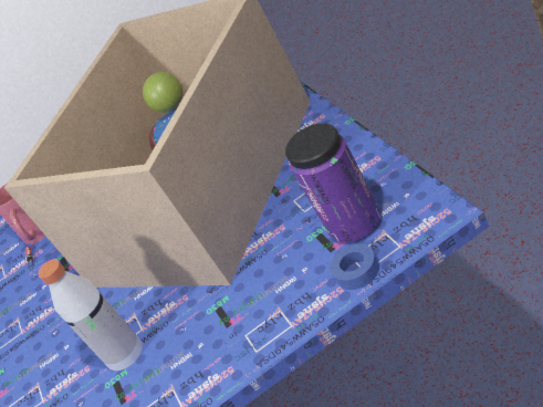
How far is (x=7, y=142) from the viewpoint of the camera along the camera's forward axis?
1633 millimetres

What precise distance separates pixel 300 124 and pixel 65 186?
41.3cm

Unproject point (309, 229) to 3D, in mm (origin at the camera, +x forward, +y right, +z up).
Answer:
(1148, 51, -35)

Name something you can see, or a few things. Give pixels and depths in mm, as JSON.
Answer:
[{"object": "jar", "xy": [333, 183], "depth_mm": 1023}, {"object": "bottle", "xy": [91, 316], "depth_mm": 1049}]

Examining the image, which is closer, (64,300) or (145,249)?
(64,300)

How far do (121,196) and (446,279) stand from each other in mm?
1148

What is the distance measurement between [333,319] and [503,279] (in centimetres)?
104.0

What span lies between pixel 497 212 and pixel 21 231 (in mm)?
1214

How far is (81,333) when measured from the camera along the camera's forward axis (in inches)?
41.89

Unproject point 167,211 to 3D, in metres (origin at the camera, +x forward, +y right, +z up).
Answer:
(1.057, -0.132, -0.010)

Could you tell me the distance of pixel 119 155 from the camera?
4.368 ft

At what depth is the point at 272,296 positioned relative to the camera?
1.086 m

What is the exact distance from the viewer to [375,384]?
74.50 inches

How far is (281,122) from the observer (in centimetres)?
128.4

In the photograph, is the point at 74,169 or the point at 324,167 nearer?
the point at 324,167

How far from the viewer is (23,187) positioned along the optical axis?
112.3 centimetres

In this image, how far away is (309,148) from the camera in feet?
3.336

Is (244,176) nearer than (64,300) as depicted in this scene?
No
